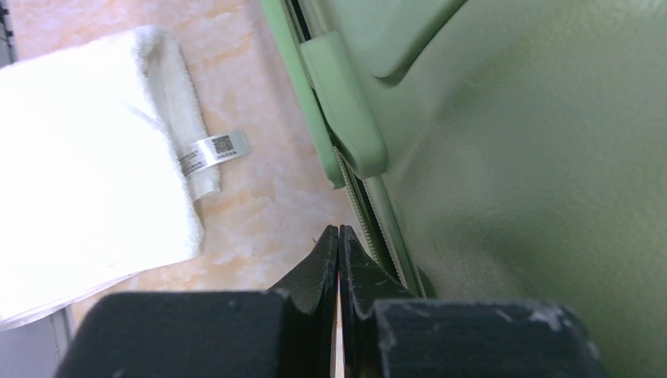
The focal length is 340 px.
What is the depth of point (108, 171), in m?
0.262
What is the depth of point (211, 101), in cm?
31.5
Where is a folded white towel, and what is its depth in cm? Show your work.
Pixel: (86, 157)
Endpoints: (51, 53), (119, 282)
Apparent span = sqrt((119 - 51)**2 + (282 - 53)**2) = 239 px
Physical span ~ 19.8 cm
Depth = focal length * physical span / apparent span = 340 * 19.8 / 239 = 28.2 cm
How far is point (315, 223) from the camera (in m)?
0.288
